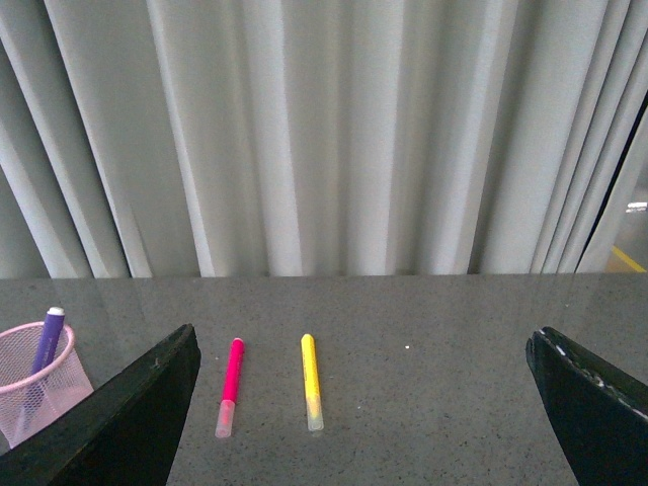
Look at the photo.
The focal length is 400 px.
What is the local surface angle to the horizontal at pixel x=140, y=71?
82°.
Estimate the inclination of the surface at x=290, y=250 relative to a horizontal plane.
84°.
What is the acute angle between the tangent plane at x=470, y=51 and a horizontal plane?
88°.
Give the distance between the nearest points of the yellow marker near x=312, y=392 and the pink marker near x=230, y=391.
3 inches.
